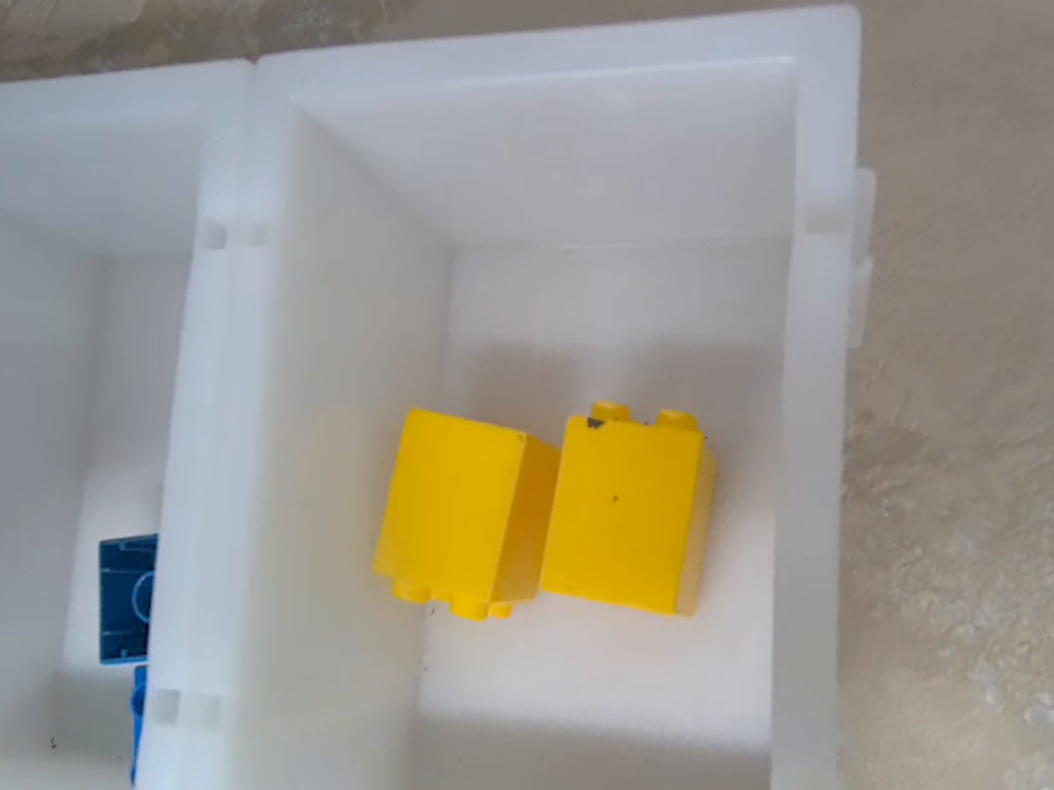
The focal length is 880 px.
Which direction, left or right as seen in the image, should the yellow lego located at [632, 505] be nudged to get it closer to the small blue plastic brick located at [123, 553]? left
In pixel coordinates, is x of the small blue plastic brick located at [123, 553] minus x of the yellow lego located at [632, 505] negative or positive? negative
